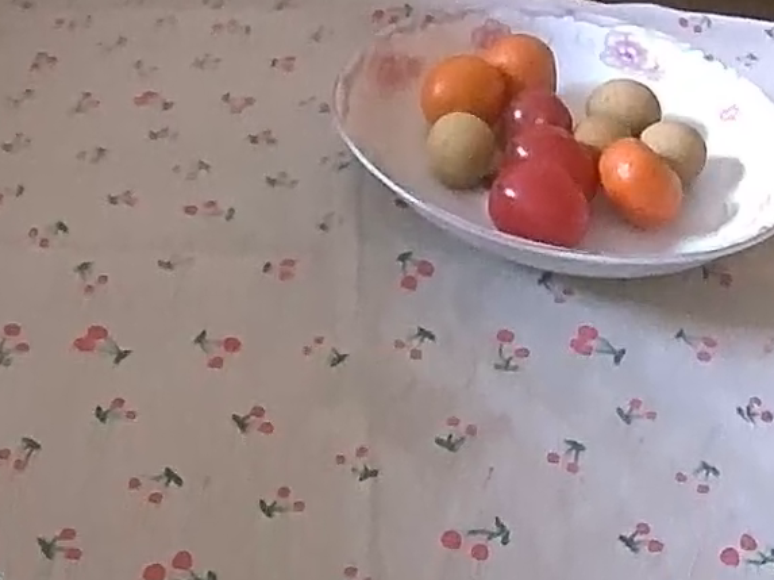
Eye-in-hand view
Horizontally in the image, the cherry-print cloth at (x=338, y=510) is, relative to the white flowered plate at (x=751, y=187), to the left.
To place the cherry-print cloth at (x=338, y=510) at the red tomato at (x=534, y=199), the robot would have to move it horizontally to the right in the image.
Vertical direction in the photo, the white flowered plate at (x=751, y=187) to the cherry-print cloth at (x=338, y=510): down.
